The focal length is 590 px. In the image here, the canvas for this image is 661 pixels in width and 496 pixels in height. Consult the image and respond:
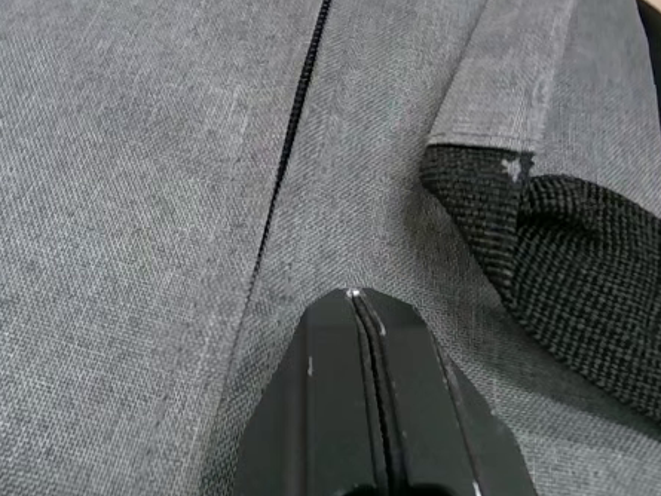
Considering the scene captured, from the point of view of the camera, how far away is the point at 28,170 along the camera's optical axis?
3.80 inches

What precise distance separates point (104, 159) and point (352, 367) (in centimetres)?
6.0

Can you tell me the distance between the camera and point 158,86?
112 millimetres

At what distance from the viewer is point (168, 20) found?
4.79 inches

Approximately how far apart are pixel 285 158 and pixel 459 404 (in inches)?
2.45

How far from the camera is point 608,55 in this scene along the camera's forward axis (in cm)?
14.0

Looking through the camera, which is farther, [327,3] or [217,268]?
[327,3]

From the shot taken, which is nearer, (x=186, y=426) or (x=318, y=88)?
(x=186, y=426)

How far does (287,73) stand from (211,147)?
0.026 m

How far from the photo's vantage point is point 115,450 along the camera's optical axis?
2.96 inches

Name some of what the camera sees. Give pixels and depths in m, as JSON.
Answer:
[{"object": "black handle strap", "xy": [562, 266], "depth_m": 0.099}]

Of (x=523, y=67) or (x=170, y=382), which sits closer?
(x=170, y=382)

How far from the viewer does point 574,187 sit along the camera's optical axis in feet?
0.344

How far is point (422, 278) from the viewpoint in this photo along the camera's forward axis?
105 millimetres

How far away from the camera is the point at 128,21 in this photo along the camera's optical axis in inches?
4.70

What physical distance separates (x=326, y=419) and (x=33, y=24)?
0.100 meters

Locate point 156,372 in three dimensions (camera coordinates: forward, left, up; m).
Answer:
(0.083, 0.025, -0.018)

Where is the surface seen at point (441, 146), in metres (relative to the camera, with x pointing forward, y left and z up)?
(0.114, -0.021, 0.020)
